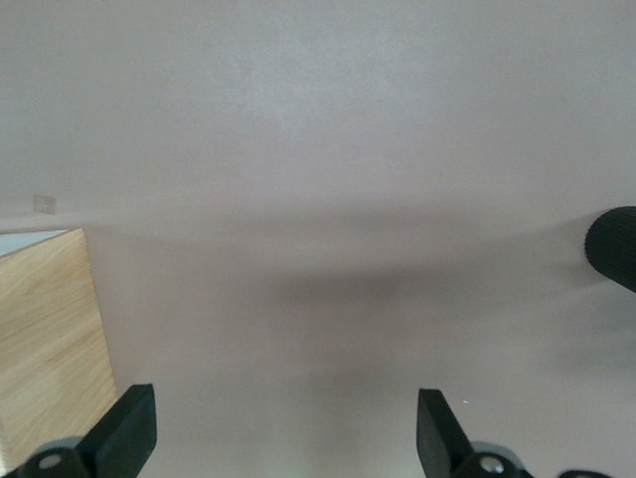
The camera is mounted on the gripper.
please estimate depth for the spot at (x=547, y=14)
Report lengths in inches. Estimated at 20in.
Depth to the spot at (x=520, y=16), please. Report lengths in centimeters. Roughly 50cm.
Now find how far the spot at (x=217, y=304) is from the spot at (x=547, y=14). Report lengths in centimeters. Straight line: 53cm.
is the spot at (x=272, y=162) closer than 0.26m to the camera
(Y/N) N
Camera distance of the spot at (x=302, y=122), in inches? Looks like 21in.
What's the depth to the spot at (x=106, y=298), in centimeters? 60cm or so.
